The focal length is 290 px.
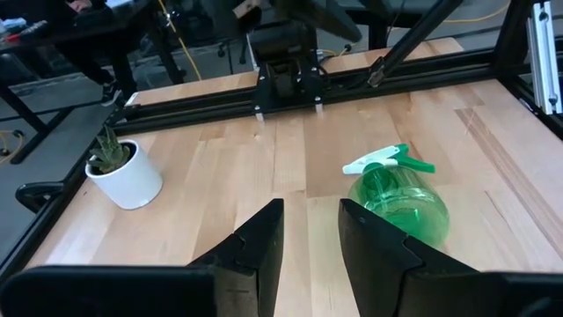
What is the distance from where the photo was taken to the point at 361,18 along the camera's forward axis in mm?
681

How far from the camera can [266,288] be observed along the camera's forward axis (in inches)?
2.74

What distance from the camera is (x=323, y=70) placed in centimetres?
54.4

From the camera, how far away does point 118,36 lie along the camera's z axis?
202.6 centimetres

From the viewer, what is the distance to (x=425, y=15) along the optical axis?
0.411m

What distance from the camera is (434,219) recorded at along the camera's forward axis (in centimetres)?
23.7

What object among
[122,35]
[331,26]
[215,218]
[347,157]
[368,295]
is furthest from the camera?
[122,35]

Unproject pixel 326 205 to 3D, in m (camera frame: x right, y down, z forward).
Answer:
(0.053, 0.055, 0.355)

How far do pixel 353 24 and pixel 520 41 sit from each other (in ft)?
1.152

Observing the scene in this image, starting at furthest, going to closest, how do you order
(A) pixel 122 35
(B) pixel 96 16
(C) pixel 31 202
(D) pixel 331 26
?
1. (A) pixel 122 35
2. (B) pixel 96 16
3. (C) pixel 31 202
4. (D) pixel 331 26

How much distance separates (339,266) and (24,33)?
2231 millimetres

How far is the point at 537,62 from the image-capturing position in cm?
39.3

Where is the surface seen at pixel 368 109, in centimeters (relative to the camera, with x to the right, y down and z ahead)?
(14.0, -8.6, 47.6)

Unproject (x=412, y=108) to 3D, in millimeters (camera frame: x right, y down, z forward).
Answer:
(206, -84, 456)

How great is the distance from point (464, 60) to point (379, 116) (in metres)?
0.197

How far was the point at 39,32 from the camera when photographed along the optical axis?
64.43 inches

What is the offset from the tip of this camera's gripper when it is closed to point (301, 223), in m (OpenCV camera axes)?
(0.011, 0.056, 0.235)

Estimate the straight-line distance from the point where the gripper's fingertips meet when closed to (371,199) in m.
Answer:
0.162

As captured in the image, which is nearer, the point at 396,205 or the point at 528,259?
the point at 396,205

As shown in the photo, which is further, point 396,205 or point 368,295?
point 396,205

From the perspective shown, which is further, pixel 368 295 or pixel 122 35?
pixel 122 35

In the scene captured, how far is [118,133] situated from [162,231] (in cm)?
29.4

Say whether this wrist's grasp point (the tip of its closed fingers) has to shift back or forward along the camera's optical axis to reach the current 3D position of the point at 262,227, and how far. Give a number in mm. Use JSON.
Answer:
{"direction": "back", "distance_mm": 31}

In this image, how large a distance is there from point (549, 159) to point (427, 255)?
398 millimetres

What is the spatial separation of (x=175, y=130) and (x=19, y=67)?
4024mm

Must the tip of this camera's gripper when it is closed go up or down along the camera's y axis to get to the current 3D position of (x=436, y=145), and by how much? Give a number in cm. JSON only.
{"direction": "up", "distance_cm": 4.1}

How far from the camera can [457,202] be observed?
1.059 ft
